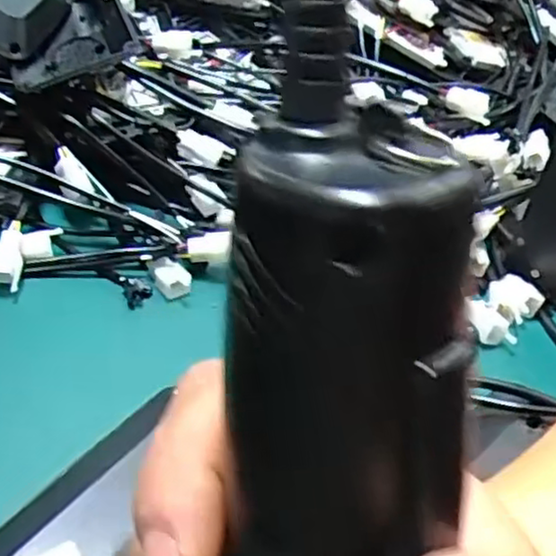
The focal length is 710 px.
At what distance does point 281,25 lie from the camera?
0.67 m

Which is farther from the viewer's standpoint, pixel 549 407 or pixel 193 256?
pixel 193 256

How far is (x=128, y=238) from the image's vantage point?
48.1 centimetres

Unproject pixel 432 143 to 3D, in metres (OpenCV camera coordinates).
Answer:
(0.117, -0.103, 0.543)

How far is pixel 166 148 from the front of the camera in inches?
20.24

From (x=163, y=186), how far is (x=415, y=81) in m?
0.23

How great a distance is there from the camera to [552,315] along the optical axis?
0.49 metres

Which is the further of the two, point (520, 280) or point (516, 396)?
point (520, 280)

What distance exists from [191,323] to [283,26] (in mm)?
350

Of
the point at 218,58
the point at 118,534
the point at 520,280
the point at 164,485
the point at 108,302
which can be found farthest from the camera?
the point at 218,58

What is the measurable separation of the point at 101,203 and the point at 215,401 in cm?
36.4

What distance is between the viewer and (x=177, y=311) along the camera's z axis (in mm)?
444

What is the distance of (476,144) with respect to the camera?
545 millimetres

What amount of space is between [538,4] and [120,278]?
0.53 m

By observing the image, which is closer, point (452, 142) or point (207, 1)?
point (452, 142)

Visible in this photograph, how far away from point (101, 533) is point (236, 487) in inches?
7.38

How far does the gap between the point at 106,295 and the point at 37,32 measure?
0.685 feet

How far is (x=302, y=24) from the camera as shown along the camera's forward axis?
0.66 metres

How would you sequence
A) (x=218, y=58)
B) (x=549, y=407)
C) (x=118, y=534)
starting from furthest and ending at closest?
(x=218, y=58) > (x=549, y=407) > (x=118, y=534)

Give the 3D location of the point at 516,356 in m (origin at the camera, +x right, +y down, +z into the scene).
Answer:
(0.151, 0.049, 0.459)

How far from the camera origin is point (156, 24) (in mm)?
647

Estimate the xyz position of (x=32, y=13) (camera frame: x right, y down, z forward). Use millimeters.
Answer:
(-177, -191, 501)

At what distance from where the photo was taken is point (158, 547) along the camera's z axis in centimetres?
12.5
